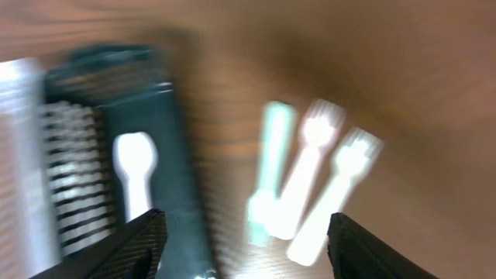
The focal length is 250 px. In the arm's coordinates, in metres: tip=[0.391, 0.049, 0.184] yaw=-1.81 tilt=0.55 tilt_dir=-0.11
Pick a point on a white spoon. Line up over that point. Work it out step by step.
White spoon: pixel (135, 149)
Where the gripper would land: (259, 188)
Offset right in the picture ≈ -0.146 m
Offset up in the picture ≈ 0.044 m
Picture right, in the arm's axes = (cos(yaw), sin(yaw)) = (cos(-1.81), sin(-1.81)) = (-0.237, -0.972)
Picture up, in the arm's axes = (-sin(yaw), cos(yaw)) = (0.972, -0.237)
Move = offset right × picture right + offset up × picture up = -0.146 × (-0.237, -0.972) + 0.044 × (0.972, -0.237) = (0.077, 0.131) m
New position = tip + move = (0.391, 0.049) + (0.077, 0.131) = (0.468, 0.180) m
Distance to move = √(0.077² + 0.131²) = 0.152 m
Lined up already (within 0.02 m)? 0.152 ≥ 0.02, so no
